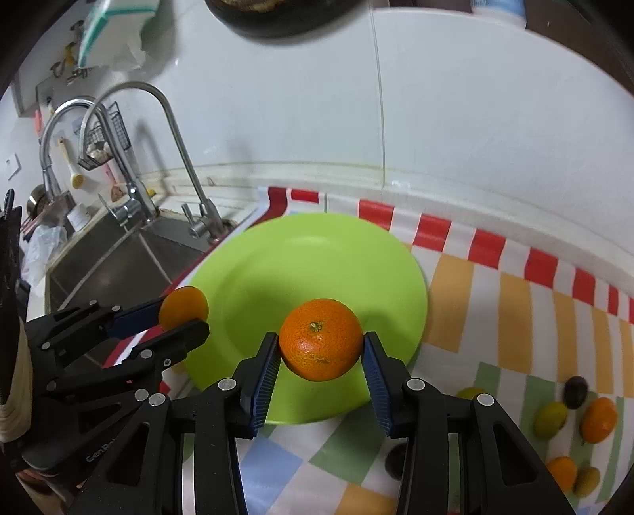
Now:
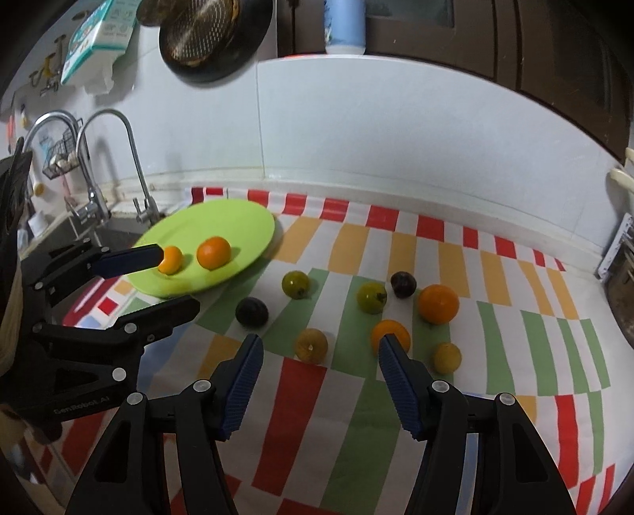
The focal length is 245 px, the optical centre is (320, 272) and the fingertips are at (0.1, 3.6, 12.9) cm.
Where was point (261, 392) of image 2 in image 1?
out of view
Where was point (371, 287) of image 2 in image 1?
[558, 412]
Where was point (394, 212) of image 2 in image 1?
[554, 261]
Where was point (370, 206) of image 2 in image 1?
[529, 248]
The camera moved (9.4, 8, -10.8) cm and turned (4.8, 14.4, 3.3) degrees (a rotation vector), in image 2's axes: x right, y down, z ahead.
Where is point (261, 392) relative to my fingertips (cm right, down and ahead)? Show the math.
Match in image 1: out of view, so can't triangulate
Depth: about 16.6 cm
Right of the camera: about -4.5 cm
Down from the camera: about 9.1 cm
Offset = (right, down, depth) - fingertips = (-4.5, 9.1, 16.6) - (0.1, 3.6, 12.9) = (-4.6, 5.5, 3.7) cm
Is that point where the fingertips would close? no
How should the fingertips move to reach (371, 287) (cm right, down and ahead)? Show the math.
Match in image 1: (558, 412)
Lens distortion: too large to triangulate
Depth: about 21.8 cm
Right of the camera = (x - centre x) * depth / focal length = (371 - 320) * 21.8 / 245 = 4.5 cm
Down from the camera = (y - centre y) * depth / focal length = (287 - 272) * 21.8 / 245 = 1.3 cm
Offset = (right, down, depth) - fingertips = (4.5, 1.3, 21.8) - (0.1, 3.6, 12.9) = (4.4, -2.3, 8.9) cm
Is that point where the fingertips would close? no
